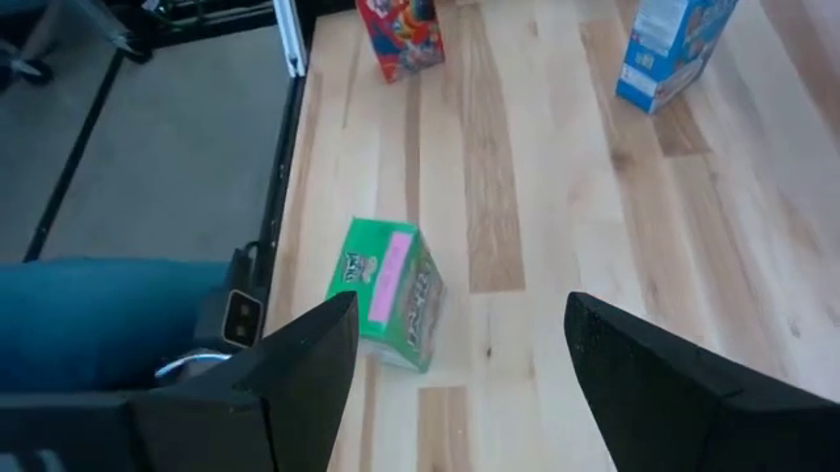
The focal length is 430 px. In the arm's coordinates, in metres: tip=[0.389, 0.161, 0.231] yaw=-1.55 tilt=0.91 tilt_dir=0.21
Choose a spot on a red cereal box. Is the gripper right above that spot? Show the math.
Red cereal box: at (400, 20)
Spot straight below the gripper: (516, 424)
Offset right in the image ≈ -0.069 m
Offset up in the image ≈ 0.374 m
Image right, in the arm's axes = (cos(yaw), sin(yaw)) = (cos(-1.55), sin(-1.55)) = (0.021, -1.000)
Image up, in the arm's axes = (-sin(yaw), cos(yaw)) = (1.000, 0.021)
Move = offset right × image right + offset up × image up = -0.069 × (0.021, -1.000) + 0.374 × (1.000, 0.021) = (0.373, 0.077) m
Goal = tip + move = (0.389, 0.161) + (0.373, 0.077) = (0.762, 0.238) m
Distance to move = √(0.373² + 0.077²) = 0.381 m
Lined up (within 0.02 m)? 0.381 ≥ 0.02, so no
